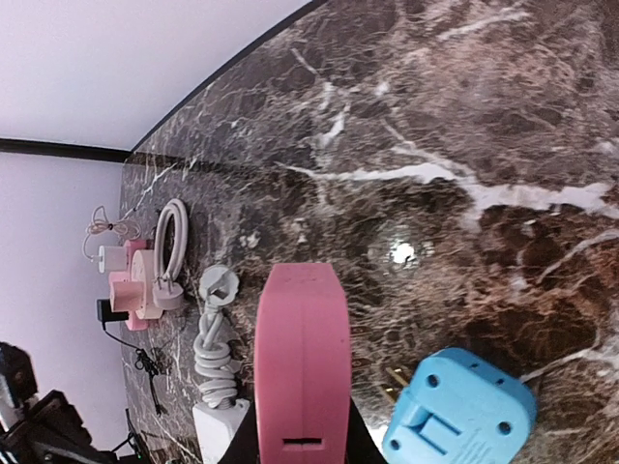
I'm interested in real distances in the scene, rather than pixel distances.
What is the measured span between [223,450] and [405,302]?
111mm

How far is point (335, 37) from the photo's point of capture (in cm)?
18.9

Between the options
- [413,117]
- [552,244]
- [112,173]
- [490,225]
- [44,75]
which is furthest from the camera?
[112,173]

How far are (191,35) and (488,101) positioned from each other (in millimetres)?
285

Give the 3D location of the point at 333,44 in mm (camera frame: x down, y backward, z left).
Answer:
(-121, -189, -21)

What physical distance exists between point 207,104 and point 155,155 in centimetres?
20.6

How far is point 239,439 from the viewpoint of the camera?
6.6 cm

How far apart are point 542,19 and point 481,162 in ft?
0.24

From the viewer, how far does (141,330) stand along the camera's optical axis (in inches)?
21.24

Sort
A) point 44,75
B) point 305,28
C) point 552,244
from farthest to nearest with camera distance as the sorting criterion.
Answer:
1. point 44,75
2. point 305,28
3. point 552,244

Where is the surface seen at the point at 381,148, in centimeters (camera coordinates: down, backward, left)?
(-4.3, -16.2, -4.1)

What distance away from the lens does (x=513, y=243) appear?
0.11m

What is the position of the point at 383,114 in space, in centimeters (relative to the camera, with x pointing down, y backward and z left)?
(-6.1, -16.1, -4.3)

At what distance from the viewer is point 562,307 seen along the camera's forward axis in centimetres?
9.3

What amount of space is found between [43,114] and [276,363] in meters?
0.65

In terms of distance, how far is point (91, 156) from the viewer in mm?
723

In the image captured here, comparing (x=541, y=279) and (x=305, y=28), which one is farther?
(x=305, y=28)

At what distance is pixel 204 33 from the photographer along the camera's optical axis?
277mm

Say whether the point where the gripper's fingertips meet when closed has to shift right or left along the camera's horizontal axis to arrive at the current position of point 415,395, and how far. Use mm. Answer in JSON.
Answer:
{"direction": "right", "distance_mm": 48}

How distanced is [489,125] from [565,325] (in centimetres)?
8.5

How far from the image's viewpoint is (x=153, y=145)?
1.665ft

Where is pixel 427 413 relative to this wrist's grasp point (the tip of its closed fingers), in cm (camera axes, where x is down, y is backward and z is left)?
(2.4, -2.5, -5.3)

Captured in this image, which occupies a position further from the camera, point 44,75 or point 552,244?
point 44,75

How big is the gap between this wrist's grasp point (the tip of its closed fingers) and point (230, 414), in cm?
18.5

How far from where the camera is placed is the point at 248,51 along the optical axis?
0.925ft

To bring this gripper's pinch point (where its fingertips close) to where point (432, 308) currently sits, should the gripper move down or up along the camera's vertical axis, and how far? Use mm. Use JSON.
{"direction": "up", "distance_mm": 18}

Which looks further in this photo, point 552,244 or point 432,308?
point 432,308
